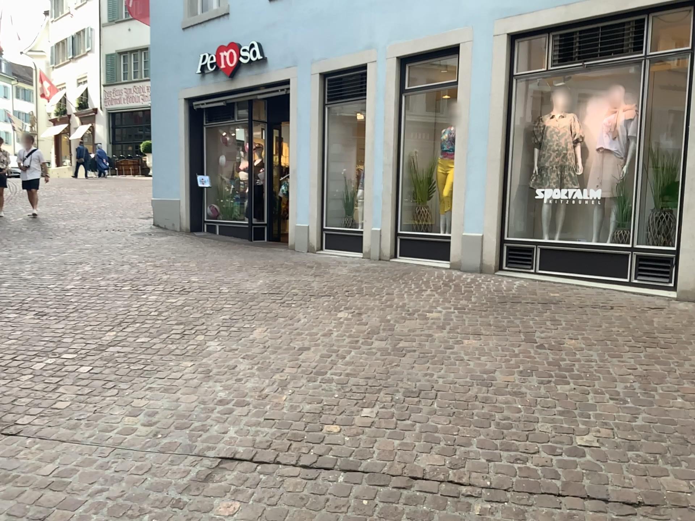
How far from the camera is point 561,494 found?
2.45 metres

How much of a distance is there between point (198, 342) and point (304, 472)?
2.06m

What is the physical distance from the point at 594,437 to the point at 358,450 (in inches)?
46.4

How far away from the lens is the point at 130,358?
417cm

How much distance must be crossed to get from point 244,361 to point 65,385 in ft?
3.79

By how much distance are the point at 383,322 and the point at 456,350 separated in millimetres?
837

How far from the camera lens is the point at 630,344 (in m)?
4.12

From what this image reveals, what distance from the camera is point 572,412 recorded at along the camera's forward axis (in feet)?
10.3

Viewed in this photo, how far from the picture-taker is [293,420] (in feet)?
10.4

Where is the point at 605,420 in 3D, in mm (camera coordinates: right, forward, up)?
(1382, 3041, -838)

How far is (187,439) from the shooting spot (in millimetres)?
2998

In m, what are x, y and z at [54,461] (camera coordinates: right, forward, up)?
(-1.41, 2.85, -0.99)

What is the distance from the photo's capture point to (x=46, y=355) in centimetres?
432

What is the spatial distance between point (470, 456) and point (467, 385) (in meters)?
0.81

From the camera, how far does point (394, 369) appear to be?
151 inches

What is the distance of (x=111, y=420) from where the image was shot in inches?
128

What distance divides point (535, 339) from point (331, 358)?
5.00 feet

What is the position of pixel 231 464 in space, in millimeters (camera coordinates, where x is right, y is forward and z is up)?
(-526, 2752, -964)
